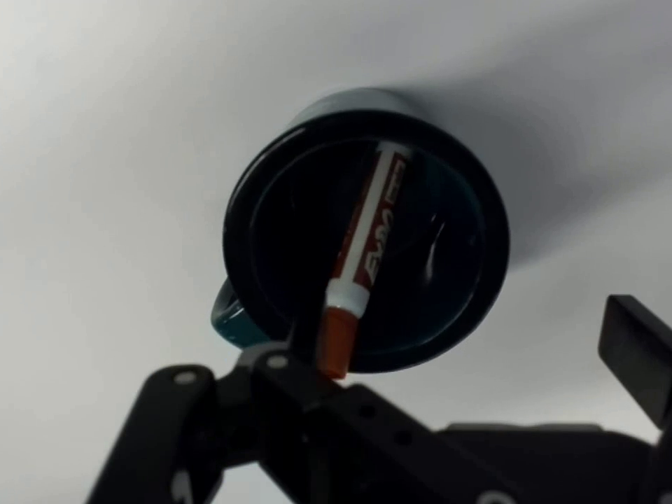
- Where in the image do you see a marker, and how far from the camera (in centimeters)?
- x=365, y=234, 20.9 cm
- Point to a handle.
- x=236, y=326
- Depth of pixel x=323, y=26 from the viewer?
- 23.7 cm
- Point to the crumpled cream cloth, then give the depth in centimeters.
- I can't answer that: there isn't a crumpled cream cloth in the photo.
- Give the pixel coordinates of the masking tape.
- I can't find the masking tape in this picture.
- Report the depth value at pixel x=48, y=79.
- 25.1 cm
